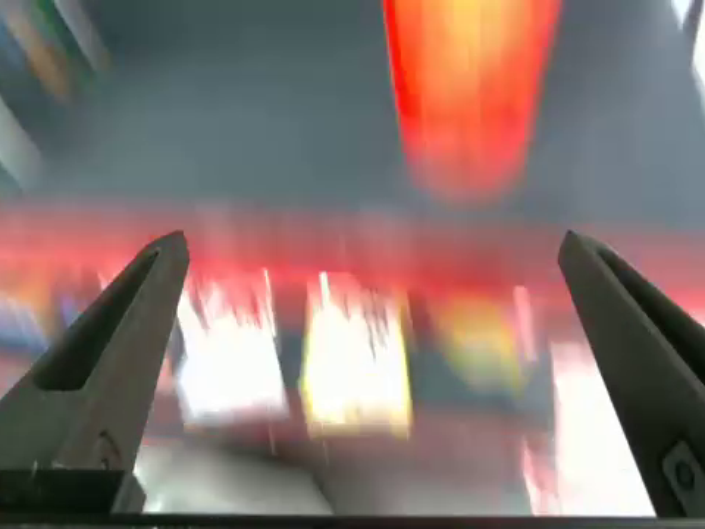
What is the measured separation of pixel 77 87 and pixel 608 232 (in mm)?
334

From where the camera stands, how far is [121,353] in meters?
0.081

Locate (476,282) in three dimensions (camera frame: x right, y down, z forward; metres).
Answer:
(0.055, 0.008, 0.216)

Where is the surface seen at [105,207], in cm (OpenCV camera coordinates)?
(-13.8, -3.2, 26.1)

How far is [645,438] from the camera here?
89 mm

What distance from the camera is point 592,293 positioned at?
0.106 metres

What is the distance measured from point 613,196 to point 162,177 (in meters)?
0.229

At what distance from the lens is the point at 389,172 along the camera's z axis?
0.242m

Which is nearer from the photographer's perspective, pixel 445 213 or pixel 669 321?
pixel 669 321

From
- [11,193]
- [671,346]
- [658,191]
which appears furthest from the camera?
[11,193]

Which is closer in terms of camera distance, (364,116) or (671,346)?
(671,346)

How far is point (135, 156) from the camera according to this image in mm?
275

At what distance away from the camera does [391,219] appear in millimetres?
231

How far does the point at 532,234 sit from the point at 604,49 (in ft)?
0.404

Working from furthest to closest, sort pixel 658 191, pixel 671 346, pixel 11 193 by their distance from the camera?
1. pixel 11 193
2. pixel 658 191
3. pixel 671 346

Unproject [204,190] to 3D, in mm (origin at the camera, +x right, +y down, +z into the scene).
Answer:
(-80, -40, 254)

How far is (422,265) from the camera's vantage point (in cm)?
22.1

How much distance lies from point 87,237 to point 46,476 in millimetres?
225

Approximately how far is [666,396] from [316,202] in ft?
0.589

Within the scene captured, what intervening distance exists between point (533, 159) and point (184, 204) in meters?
0.180

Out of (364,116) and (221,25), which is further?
(221,25)

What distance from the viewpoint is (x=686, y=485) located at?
0.256 feet

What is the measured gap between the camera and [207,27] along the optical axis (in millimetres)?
321
